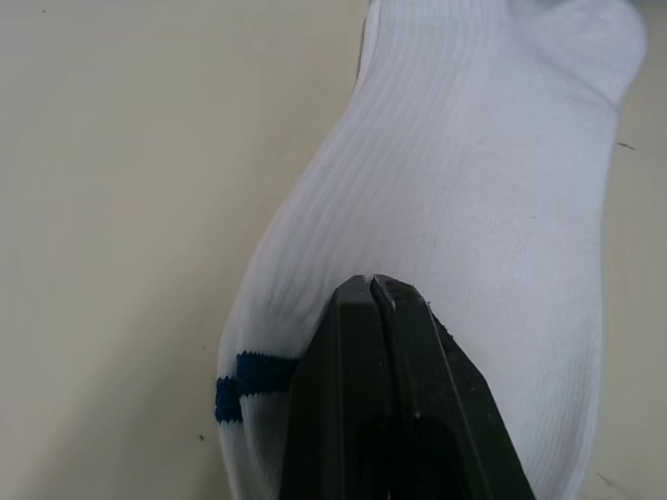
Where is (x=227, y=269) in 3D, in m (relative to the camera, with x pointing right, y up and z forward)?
(-0.027, -0.005, 0.105)

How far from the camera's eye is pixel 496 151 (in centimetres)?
11.7

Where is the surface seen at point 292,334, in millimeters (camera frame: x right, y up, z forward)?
(-9, -18, 88)

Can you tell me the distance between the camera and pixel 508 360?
0.094 m

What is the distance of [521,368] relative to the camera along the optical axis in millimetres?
94

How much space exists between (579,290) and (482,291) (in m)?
0.026

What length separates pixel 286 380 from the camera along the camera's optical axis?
81 mm

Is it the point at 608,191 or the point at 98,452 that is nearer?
the point at 98,452

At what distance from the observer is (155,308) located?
10.3cm

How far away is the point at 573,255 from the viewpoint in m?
0.107

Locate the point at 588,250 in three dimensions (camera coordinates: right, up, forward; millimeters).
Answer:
(68, 0, 109)

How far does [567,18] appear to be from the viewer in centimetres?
14.6

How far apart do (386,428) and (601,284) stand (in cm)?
8.2

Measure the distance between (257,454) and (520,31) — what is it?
0.150m

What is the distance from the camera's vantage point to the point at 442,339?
2.76 inches

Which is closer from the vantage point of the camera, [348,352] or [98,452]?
[348,352]

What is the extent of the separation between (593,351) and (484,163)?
56mm

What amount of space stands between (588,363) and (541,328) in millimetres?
13

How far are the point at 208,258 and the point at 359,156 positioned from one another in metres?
0.048

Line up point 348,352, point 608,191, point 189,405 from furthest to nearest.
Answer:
point 608,191
point 189,405
point 348,352

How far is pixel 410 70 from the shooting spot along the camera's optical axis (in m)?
0.127

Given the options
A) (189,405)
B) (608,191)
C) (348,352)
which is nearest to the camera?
(348,352)

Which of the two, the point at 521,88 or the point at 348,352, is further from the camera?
the point at 521,88
